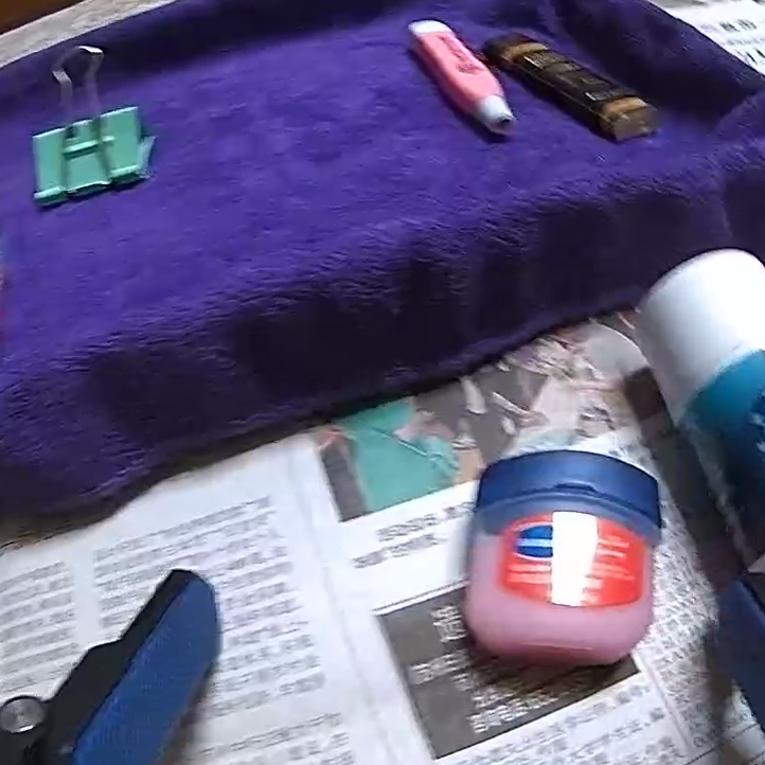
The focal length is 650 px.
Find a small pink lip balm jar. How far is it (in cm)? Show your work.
Position in the image: (563, 525)
Endpoints: (551, 663), (574, 450)
Apparent size = √((574 − 551)² + (663 − 450)²) = 214 px
True size ≈ 3.8 cm
Depth = focal length × true size ÷ apparent size = 650 × 3.8 ÷ 214 = 11.5 cm
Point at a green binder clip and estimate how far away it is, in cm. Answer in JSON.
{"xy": [98, 152], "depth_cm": 18.7}
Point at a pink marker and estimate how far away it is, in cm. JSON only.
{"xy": [463, 75], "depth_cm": 21.2}
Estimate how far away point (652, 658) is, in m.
0.11
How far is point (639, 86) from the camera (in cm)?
22.9
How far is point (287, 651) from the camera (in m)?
0.11
